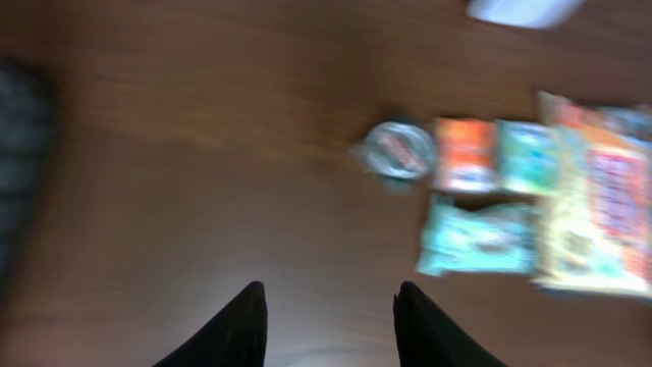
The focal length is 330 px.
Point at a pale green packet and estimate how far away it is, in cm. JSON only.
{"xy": [528, 164], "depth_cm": 34.4}
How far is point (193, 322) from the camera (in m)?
0.32
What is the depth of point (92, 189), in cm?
32.7
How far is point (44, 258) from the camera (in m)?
0.32
